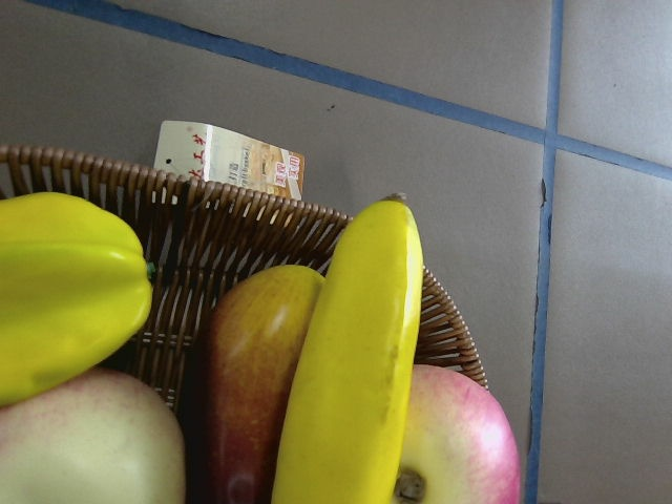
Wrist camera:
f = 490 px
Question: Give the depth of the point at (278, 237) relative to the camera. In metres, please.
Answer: 0.215

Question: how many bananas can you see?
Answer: just one

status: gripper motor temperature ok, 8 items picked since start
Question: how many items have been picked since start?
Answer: 8 items have been picked since start.

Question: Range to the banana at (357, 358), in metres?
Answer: 0.156

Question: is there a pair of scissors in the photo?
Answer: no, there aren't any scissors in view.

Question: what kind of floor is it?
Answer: greyish tiles with blue lines between them

